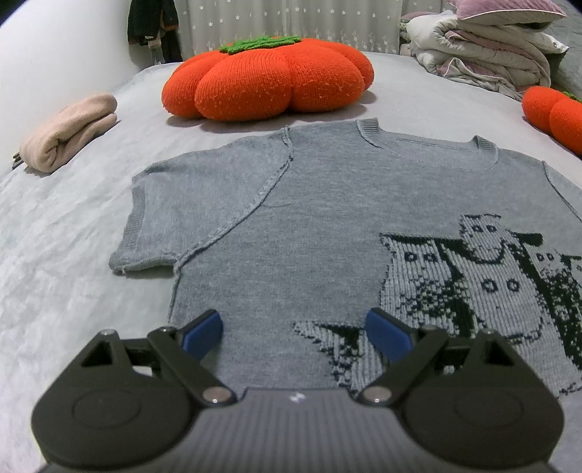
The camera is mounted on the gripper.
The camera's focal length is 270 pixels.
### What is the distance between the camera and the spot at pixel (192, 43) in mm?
1731 millimetres.

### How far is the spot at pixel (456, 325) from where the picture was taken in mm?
136 millimetres.

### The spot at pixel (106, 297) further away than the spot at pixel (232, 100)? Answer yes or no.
No.

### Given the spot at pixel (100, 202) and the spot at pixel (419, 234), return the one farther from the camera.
The spot at pixel (100, 202).

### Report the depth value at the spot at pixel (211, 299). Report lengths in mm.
157 millimetres.

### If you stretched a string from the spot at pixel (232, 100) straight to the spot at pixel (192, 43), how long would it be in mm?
2317 millimetres.

